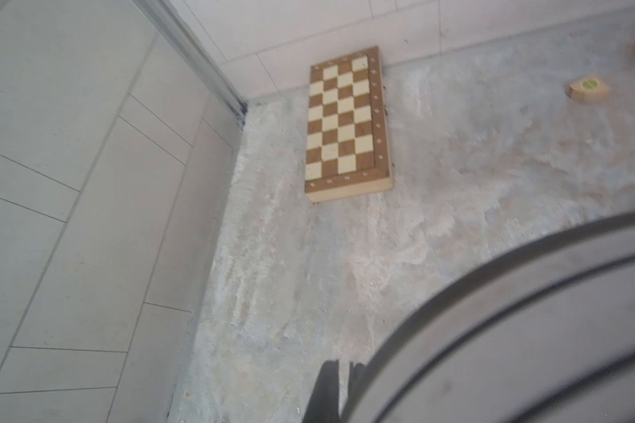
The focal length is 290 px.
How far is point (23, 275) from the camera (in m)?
0.30
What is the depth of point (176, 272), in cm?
46.4
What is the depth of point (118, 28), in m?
0.41
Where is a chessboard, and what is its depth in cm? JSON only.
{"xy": [348, 162], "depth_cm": 40.8}
